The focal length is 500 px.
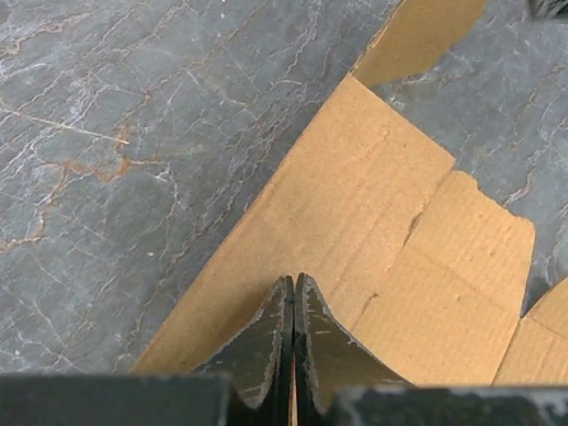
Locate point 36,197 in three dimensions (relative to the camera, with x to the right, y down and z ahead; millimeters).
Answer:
(-115, -7, 234)

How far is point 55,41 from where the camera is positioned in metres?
0.258

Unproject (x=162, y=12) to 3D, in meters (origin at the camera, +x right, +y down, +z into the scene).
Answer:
(-0.066, -0.108, 0.273)

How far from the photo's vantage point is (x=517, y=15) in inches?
12.38

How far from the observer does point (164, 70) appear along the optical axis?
10.37 inches

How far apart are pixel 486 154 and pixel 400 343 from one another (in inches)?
4.75

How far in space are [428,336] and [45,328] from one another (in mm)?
177

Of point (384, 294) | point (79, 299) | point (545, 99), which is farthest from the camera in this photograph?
point (545, 99)

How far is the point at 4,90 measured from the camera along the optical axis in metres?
0.247

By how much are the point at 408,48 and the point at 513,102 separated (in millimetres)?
84

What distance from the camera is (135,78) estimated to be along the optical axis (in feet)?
0.851

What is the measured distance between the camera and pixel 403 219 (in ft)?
0.549

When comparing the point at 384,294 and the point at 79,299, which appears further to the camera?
the point at 384,294

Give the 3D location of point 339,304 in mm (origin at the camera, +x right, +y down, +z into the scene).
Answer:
(18, 29, 155)

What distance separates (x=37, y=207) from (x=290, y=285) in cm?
15.2

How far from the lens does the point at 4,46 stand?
0.253 m

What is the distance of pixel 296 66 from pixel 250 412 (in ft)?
0.825

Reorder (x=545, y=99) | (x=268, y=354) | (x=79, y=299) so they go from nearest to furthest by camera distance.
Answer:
(x=268, y=354) < (x=79, y=299) < (x=545, y=99)

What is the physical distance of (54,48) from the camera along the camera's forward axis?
10.12 inches

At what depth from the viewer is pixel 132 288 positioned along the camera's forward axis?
229 millimetres

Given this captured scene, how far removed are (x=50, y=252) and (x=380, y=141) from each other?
15.6cm

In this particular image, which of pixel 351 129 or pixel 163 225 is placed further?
pixel 163 225

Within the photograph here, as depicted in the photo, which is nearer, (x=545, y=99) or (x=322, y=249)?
(x=322, y=249)
